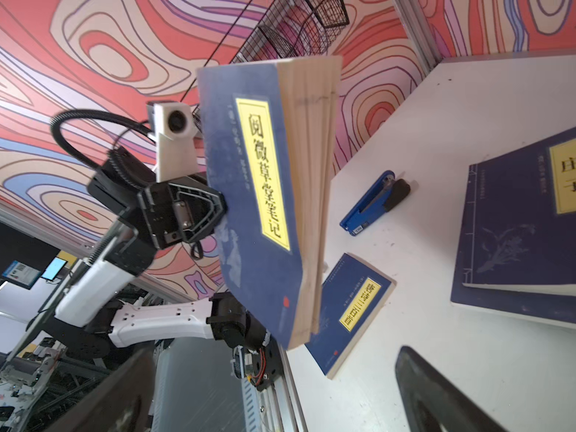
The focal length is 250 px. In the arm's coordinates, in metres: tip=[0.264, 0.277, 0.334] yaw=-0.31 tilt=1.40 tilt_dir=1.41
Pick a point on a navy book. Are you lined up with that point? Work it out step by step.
Navy book: pixel (260, 191)
Where the gripper would land if lowered vertically: below the picture
Gap right in the picture ≈ -0.008 m
Gap up in the picture ≈ 0.107 m
Picture right, in the arm's axes = (cos(yaw), sin(yaw)) = (cos(-0.31), sin(-0.31)) = (0.952, -0.305)
Picture up, in the arm's axes = (-sin(yaw), cos(yaw)) = (0.305, 0.952)
Move = gap right · picture right + gap up · picture up = -0.008 · (0.952, -0.305) + 0.107 · (0.305, 0.952) = (0.025, 0.104) m
Goal = tip + move = (0.264, 0.277) + (0.025, 0.104) = (0.289, 0.381) m
Length of the move = √(0.025² + 0.104²) = 0.107 m
Lined up (within 0.02 m)? 0.107 ≥ 0.02, so no
